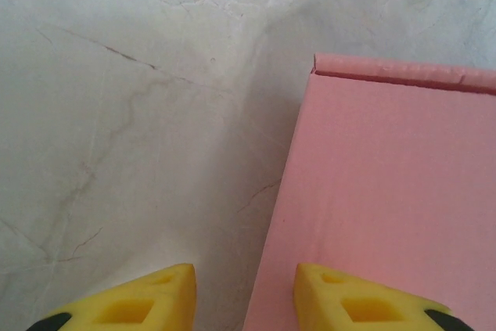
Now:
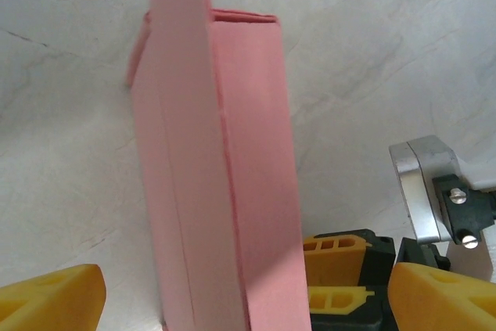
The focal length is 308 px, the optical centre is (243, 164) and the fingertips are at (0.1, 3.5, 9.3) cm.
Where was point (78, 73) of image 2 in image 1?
[193, 107]
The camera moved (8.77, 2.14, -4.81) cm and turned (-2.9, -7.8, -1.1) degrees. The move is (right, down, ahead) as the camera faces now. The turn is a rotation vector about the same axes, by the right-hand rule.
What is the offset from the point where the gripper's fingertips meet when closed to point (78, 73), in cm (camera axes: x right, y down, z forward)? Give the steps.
Match in image 1: (193, 107)
Lens distortion: small
With the camera's turn undone = (193, 107) rotated by (2.9, 7.8, 1.1) degrees = (236, 91)
Parallax in x = 236 − 78 = 158 px
Pixels from centre = 236 − 243 = -7 px
Depth = (focal length × move right − pixels from centre × move ahead) / parallax = (308 × 8.77 − (-7) × (-4.81)) / 158 = (2701.16 − 33.67) / 158 = 2667.49 / 158 = 16.9 cm
Right of the camera = (x − centre x) × depth / focal length = (78 − 243) × 16.9 / 308 = -9.1 cm
Down from the camera = (y − centre y) × depth / focal length = (73 − 164) × 16.9 / 308 = -5.0 cm
Offset = (right, down, depth) − fingertips = (-9.1, -5.0, 16.9) − (0.1, 3.5, 9.3) = (-9.2, -8.5, 7.6) cm
Would the fingertips close on that exact spot? no
